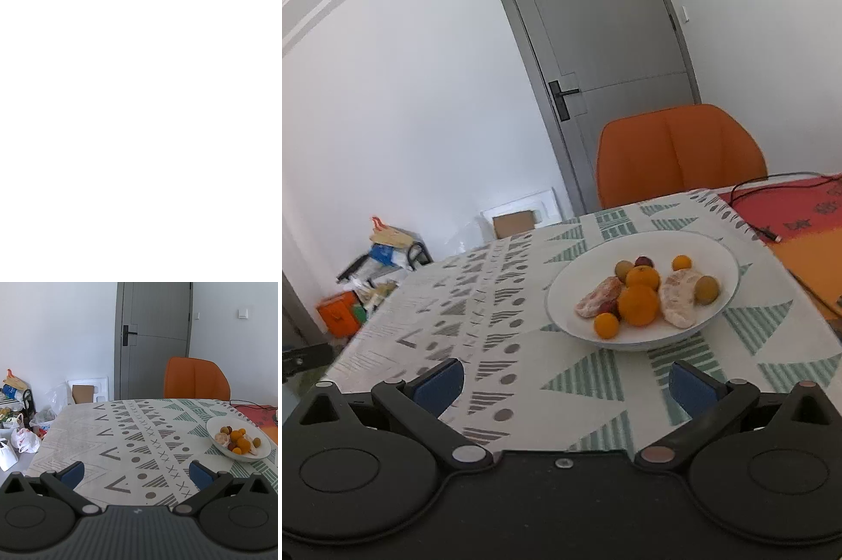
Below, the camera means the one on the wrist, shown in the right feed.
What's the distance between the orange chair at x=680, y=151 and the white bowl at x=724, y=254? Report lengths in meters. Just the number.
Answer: 0.603
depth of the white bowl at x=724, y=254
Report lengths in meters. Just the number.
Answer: 0.314
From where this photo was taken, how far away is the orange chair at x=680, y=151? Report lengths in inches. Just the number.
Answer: 31.4
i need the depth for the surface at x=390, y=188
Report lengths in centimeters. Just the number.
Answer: 180.3
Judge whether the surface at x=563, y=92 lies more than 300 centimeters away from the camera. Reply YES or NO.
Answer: NO
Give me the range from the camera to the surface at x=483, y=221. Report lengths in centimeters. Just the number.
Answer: 183.2
